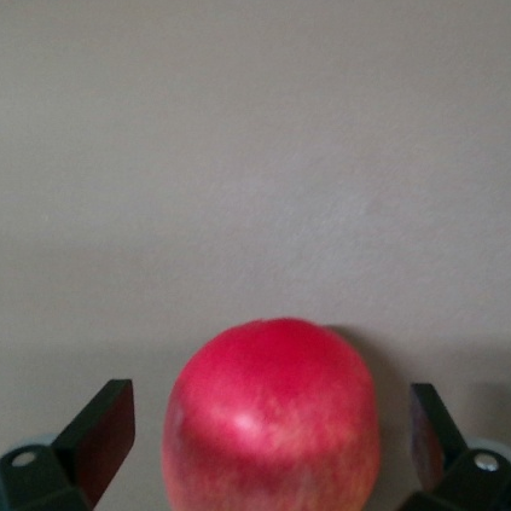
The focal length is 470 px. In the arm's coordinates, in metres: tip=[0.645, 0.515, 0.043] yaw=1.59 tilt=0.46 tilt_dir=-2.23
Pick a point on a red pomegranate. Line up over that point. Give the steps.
Red pomegranate: at (272, 421)
Going straight down, the gripper lands at: (275, 393)
Gap right in the image ≈ 0.011 m
Gap up in the image ≈ -0.003 m
Image right, in the arm's axes = (cos(yaw), sin(yaw)) = (cos(1.59), sin(1.59)) = (-0.019, 1.000)
Image up, in the arm's axes = (-sin(yaw), cos(yaw)) = (-1.000, -0.019)
Move = gap right · image right + gap up · image up = 0.011 · (-0.019, 1.000) + (-0.003) · (-1.000, -0.019) = (0.003, 0.011) m
New position = tip + move = (0.645, 0.515) + (0.003, 0.011) = (0.648, 0.526) m
Distance to move = √(0.003² + 0.011²) = 0.011 m
Lined up before moving (within 0.02 m)? 0.011 < 0.02, so yes
